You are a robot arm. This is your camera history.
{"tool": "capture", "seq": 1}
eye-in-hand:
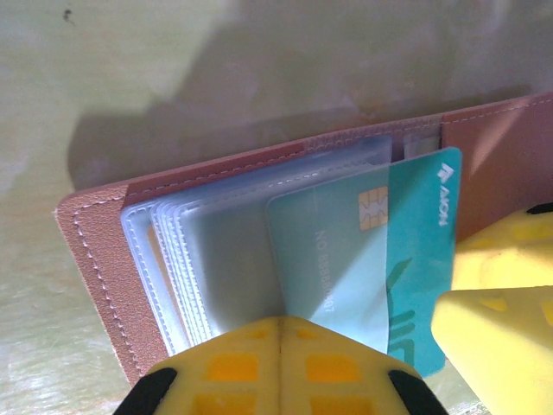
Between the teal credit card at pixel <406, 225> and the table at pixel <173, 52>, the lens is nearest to the table.
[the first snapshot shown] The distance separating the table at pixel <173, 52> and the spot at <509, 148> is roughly 4.2 inches.
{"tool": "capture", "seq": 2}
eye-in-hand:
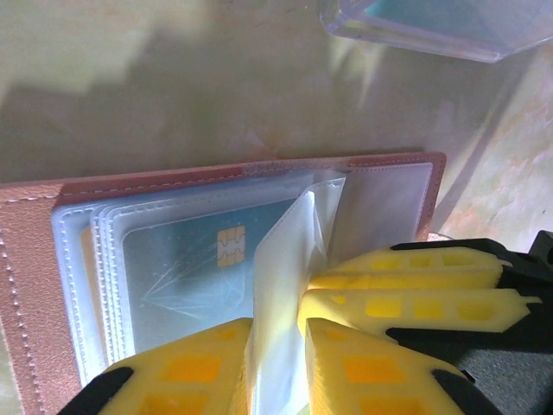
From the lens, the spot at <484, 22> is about 5.5 inches away.
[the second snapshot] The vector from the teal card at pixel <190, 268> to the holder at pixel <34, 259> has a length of 1.4 inches.
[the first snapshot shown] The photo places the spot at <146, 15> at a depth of 2.7 inches.
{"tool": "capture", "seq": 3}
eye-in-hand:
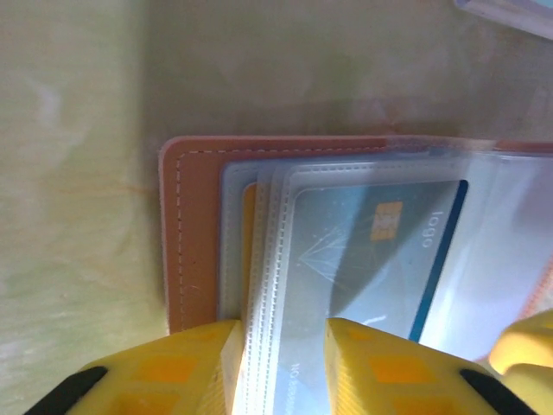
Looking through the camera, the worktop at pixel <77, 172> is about 2.6 inches away.
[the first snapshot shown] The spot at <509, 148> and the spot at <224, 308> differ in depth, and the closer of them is the spot at <224, 308>.
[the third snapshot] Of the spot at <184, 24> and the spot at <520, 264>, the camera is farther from the spot at <520, 264>.
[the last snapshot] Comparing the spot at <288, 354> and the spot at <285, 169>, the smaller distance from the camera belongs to the spot at <285, 169>.
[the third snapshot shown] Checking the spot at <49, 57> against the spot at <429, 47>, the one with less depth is the spot at <49, 57>.
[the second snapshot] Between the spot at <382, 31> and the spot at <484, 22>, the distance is 2.4 inches.
